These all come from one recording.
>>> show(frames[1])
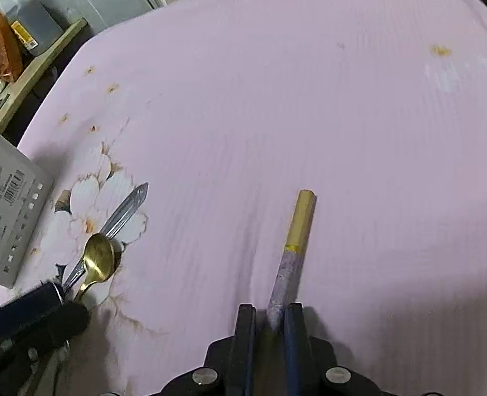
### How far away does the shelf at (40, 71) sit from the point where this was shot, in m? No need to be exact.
0.54 m

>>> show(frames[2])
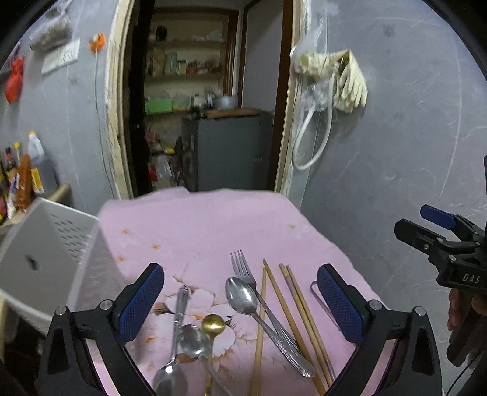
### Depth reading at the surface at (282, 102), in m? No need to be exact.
0.72 m

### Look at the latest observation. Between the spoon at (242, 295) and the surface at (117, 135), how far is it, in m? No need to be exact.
0.64 m

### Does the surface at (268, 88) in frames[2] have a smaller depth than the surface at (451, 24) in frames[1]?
no

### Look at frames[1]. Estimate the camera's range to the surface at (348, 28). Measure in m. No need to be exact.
0.19 m

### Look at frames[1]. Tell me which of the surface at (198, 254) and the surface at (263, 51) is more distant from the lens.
the surface at (263, 51)

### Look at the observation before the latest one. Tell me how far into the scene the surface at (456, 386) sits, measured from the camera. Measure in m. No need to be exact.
0.08 m

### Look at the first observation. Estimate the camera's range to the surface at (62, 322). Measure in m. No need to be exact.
0.13 m

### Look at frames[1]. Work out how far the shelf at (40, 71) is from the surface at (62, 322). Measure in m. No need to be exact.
0.63 m

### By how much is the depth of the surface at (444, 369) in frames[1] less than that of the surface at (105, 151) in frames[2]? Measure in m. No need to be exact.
0.43 m

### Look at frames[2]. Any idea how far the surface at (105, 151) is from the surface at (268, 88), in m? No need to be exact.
1.10 m

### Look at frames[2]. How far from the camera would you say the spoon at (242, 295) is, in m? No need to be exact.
0.23 m

